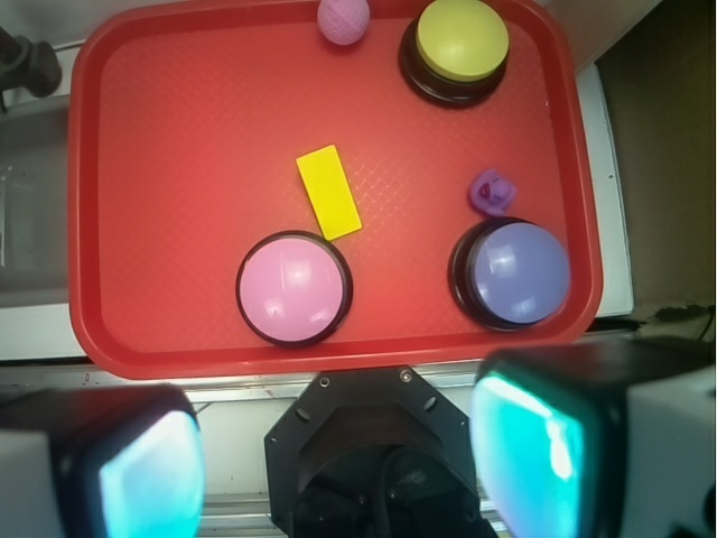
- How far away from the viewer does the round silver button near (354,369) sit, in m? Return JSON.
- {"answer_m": null}
- Please tell me the depth of point (279,48) as seen from the camera. Answer in m. Return JSON.
- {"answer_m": 0.304}
- Could you estimate how far the pink button near (294,287) is from the camera, in m? Return JSON.
- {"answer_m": 0.256}
- What is the true 3D distance from point (62,151) to the ball near (344,18), in m? Return JSON.
- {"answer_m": 0.264}
- Looking at this photo, what's the depth of point (282,371), in m? Return JSON.
- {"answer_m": 0.275}
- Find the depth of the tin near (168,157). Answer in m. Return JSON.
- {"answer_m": null}
